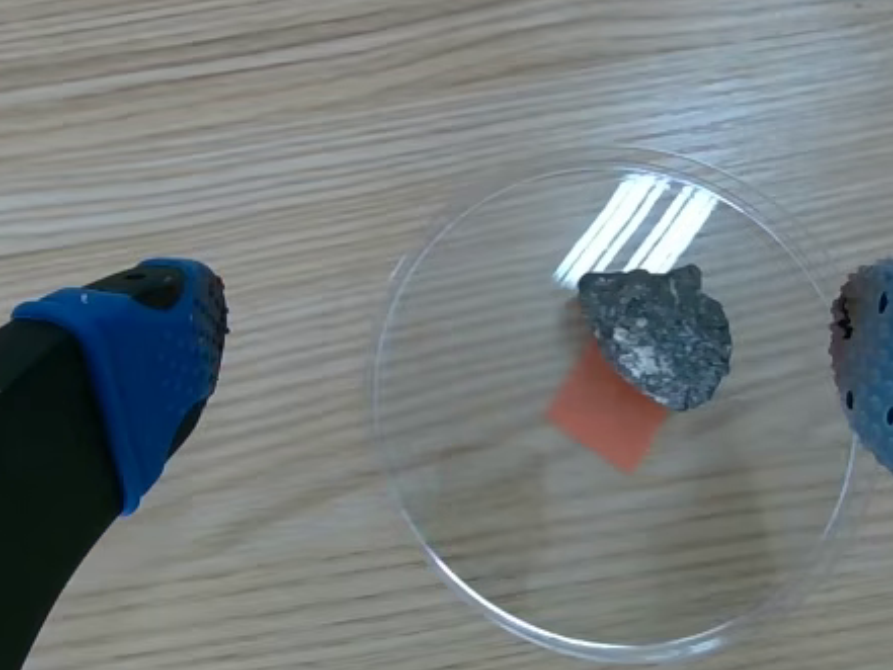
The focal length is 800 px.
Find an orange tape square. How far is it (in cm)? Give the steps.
Position in the image: (606, 420)
Opposite edges: (565, 377), (655, 435)
Size in pixels = sqrt((655 - 565)**2 + (435 - 377)**2) = 107 px
True size ~ 2.1 cm
Distance from the camera = focal length * true size / size in pixels = 800 * 2.1 / 107 = 15.7 cm
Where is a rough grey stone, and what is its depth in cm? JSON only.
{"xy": [657, 335], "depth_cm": 14.0}
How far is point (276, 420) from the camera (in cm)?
15.6
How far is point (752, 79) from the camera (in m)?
0.175
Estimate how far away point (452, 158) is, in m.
0.170
